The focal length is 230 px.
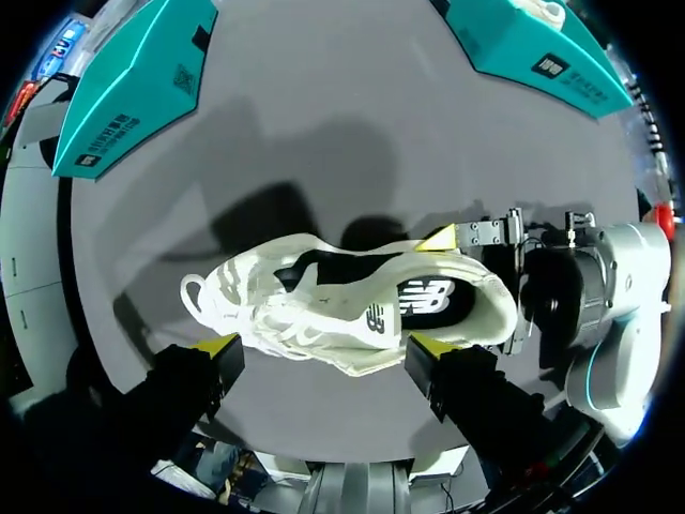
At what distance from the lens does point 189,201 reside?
25.3 centimetres

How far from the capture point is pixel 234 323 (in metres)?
0.196

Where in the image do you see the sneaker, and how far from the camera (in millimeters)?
[353, 311], 147 millimeters

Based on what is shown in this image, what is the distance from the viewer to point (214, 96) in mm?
231

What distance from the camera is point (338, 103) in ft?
0.708

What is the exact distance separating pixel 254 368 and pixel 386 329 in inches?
8.70

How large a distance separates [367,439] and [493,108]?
50.9 centimetres

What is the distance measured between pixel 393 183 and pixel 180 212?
0.901 ft

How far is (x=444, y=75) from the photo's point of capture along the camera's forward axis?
192 mm

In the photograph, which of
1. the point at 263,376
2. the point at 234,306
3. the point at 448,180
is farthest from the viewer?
the point at 263,376

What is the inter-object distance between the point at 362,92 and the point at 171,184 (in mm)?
282

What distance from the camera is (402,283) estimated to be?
18.7cm

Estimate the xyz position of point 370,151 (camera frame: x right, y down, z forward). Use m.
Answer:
(0.040, -0.109, 0.220)

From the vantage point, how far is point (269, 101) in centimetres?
22.4

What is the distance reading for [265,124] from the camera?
22.9 cm

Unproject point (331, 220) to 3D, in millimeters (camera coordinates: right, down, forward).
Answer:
(-2, -36, 234)

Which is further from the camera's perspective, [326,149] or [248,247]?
[248,247]

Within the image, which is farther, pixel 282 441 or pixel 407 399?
pixel 282 441
